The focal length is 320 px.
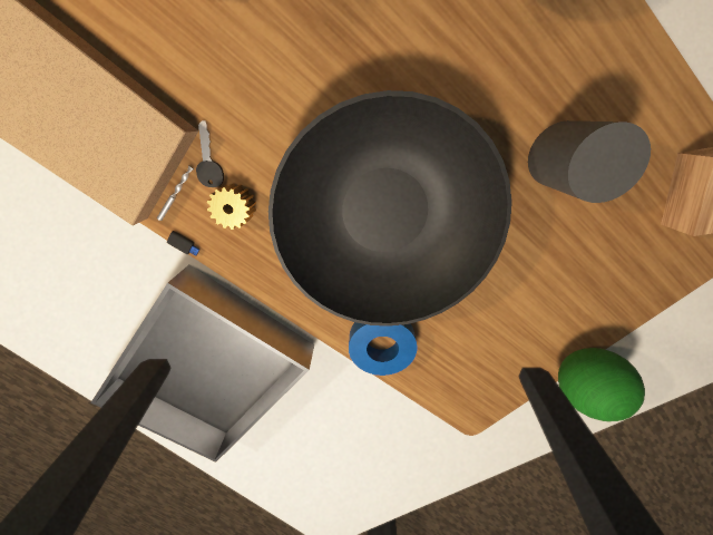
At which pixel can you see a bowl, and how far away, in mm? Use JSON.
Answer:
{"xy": [390, 207], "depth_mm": 268}

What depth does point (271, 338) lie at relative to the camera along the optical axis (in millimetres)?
303

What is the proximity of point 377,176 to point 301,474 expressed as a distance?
40.8 centimetres

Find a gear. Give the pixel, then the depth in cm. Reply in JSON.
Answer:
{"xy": [238, 204], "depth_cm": 25.4}

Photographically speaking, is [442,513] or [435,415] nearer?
[435,415]

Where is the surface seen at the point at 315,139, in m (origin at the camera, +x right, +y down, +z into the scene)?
(-0.028, -0.089, 0.221)

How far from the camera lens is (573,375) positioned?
300mm

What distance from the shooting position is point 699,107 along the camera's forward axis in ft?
0.773

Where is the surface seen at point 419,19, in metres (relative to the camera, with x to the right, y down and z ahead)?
(0.043, -0.168, 0.216)

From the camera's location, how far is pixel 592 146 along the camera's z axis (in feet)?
0.647

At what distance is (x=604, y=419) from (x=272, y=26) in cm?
42.2

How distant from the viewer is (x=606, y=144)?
7.74 inches

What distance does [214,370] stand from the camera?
13.94 inches

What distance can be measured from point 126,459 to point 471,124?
2.140m

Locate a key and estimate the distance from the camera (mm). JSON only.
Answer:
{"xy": [207, 164], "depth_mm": 257}

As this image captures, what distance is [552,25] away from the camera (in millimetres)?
216

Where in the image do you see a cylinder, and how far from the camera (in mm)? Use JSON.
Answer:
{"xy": [589, 158], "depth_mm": 200}

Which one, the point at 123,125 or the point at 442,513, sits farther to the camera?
the point at 442,513

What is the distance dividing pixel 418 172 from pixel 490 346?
19.9cm

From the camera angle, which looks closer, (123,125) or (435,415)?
(123,125)

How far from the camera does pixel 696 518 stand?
5.650ft

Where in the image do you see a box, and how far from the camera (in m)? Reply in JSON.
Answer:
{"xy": [85, 114], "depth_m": 0.226}

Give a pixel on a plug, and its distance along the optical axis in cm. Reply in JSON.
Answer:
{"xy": [182, 243], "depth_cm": 28.4}
